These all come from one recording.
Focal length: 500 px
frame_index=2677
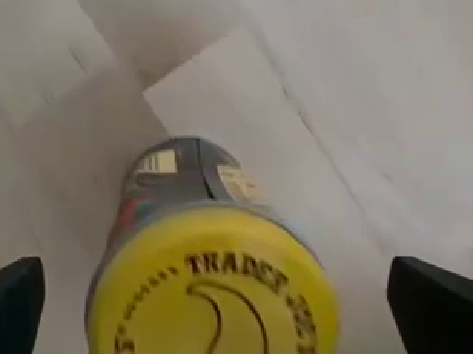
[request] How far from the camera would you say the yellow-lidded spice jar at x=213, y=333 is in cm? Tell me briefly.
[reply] Approximately 9.0cm.
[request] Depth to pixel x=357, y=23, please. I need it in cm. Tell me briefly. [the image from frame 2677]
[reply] Looks like 19.2cm.
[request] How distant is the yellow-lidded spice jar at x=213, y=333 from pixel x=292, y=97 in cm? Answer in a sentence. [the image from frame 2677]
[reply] They're about 12.2cm apart.
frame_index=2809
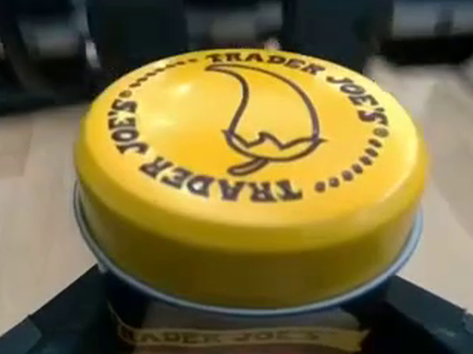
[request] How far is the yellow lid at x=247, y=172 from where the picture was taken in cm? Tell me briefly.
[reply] 5.8cm from the camera.
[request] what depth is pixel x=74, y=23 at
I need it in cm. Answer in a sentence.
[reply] The depth is 16.4cm.
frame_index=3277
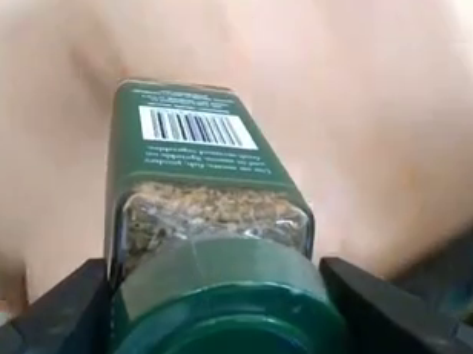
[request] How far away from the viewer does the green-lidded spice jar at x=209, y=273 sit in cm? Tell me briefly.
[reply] 8.0cm, roughly.
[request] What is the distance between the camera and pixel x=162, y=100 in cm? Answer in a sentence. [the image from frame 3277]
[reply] It's 14.4cm away.
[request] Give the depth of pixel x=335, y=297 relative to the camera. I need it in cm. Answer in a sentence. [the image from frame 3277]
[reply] That's 10.1cm.
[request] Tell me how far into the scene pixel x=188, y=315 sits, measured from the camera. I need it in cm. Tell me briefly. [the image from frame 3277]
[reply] Close to 7.8cm.
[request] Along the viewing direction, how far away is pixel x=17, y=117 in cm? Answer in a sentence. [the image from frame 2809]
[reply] I'd say 50.8cm.
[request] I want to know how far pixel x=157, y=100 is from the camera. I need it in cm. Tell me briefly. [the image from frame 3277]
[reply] 14.3cm, roughly.
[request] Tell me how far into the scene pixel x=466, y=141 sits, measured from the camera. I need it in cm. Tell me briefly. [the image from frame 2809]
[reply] 44.0cm or so.
